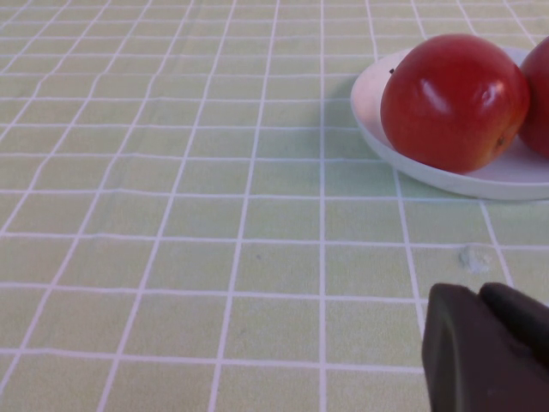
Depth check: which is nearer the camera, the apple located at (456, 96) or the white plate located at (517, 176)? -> the apple
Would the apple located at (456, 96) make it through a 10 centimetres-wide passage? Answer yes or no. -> yes
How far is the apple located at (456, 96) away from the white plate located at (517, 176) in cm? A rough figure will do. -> 8 centimetres
